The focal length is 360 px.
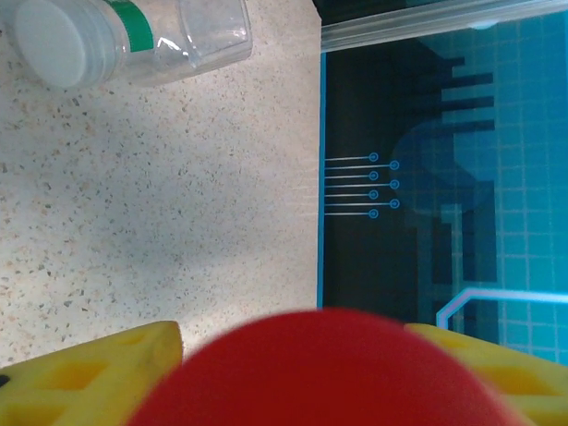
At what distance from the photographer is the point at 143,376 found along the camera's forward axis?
71mm

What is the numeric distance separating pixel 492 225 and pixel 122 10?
623 millimetres

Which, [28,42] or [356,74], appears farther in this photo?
[356,74]

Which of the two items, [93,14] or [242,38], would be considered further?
[242,38]

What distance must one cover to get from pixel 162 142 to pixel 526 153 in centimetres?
60.0

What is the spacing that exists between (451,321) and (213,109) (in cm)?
53.1

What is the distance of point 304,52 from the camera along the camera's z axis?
58.7 centimetres

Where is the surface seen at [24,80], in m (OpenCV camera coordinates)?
(-0.129, -0.066, 0.177)

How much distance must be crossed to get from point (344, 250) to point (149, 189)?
49.4 cm

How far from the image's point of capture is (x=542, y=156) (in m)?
0.588

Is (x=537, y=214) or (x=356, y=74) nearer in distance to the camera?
(x=537, y=214)

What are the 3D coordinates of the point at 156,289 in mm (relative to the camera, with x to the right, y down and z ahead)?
(-93, 56, 263)

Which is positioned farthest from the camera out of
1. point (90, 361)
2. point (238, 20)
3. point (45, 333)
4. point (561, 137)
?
point (561, 137)

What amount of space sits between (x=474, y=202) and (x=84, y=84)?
0.621 m

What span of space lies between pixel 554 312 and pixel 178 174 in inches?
23.95

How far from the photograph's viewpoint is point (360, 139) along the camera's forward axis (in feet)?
2.318

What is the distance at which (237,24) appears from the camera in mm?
261

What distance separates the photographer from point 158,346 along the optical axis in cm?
7.9

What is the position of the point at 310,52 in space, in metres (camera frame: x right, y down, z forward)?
(0.047, -0.279, 0.620)

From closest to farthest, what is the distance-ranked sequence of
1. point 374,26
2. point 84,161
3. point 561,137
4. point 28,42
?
point 28,42 → point 84,161 → point 561,137 → point 374,26

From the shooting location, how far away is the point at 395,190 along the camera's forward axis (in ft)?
2.202

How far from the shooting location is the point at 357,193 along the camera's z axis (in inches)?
27.44

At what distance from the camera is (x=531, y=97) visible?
60.3cm
